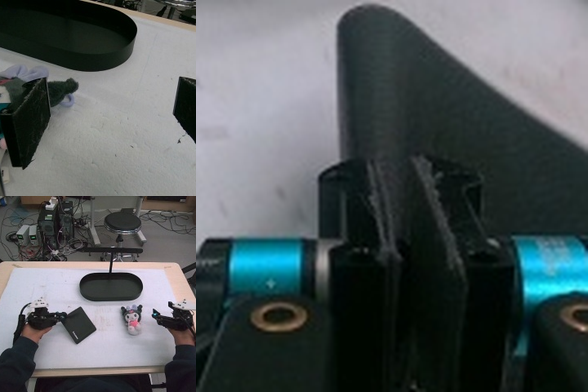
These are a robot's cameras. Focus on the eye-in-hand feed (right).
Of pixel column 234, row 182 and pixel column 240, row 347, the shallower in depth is pixel column 240, row 347.
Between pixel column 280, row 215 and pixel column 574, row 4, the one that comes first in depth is pixel column 280, row 215.
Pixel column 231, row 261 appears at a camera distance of 8.5 cm.
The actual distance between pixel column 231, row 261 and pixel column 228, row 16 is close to 14.7 cm.
